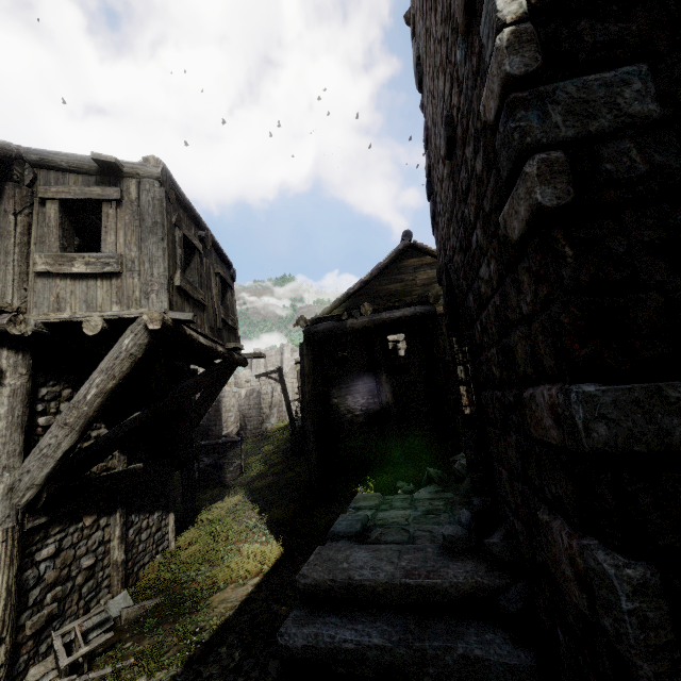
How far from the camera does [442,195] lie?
577 centimetres

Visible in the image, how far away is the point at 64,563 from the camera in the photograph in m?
5.65

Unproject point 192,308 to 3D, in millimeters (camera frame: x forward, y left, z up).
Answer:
(6828, 2977, 651)

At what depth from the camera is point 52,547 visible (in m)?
5.41

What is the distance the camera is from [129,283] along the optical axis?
219 inches

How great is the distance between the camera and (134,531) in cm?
761

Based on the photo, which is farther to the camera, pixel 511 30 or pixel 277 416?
pixel 277 416

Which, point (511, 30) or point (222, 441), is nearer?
point (511, 30)

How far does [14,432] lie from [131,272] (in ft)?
9.37

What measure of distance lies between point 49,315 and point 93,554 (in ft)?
14.7

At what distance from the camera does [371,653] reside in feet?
10.0

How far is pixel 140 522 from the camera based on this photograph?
7.88 meters

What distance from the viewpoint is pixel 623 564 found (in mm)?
1471

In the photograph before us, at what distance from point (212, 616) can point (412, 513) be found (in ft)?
12.2

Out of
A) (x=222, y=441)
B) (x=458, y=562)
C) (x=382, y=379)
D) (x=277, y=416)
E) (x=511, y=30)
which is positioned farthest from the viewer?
(x=277, y=416)

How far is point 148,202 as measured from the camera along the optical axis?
5758 mm

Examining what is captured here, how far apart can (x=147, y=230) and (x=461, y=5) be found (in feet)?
17.0

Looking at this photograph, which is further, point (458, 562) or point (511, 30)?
point (458, 562)

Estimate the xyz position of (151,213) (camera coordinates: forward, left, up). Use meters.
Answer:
(5.74, 3.18, 2.14)

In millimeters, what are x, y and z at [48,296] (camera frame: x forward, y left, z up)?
(5465, 4688, 709)

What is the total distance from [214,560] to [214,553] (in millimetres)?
202

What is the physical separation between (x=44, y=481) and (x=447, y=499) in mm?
6510

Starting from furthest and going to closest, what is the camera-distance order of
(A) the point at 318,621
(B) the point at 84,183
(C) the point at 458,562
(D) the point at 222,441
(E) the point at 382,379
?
(D) the point at 222,441, (E) the point at 382,379, (B) the point at 84,183, (C) the point at 458,562, (A) the point at 318,621
